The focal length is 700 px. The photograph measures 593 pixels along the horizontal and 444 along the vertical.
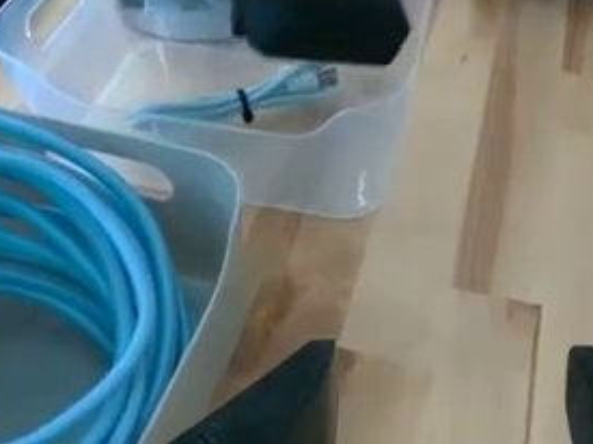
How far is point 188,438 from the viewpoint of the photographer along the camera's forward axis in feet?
0.25

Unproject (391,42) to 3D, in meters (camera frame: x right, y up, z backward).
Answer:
(0.035, 0.066, -0.255)

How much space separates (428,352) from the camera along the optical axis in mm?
302

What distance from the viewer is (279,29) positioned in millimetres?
249

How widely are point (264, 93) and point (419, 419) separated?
0.21m

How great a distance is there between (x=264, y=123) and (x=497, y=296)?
166 mm

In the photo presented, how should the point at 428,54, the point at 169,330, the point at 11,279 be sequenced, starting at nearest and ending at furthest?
1. the point at 169,330
2. the point at 11,279
3. the point at 428,54

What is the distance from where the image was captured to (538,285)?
322 mm

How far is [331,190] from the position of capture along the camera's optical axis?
14.01 inches

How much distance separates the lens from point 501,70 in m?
0.43

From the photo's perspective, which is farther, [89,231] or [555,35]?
[555,35]

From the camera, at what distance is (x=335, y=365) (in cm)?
30.2

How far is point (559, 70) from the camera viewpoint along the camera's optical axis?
427 mm

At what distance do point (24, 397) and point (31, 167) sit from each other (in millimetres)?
101

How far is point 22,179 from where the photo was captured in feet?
0.86

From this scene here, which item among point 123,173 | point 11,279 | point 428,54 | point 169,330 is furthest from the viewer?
point 428,54

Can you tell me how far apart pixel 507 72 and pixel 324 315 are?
0.21 metres

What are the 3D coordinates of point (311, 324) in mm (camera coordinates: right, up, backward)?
(8, -46, -316)

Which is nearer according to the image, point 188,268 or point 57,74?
point 188,268

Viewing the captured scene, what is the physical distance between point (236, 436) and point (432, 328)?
24.6 cm

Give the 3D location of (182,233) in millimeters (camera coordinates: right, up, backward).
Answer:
(-47, -5, -307)

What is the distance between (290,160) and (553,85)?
0.19 meters

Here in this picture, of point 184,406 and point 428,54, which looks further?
point 428,54
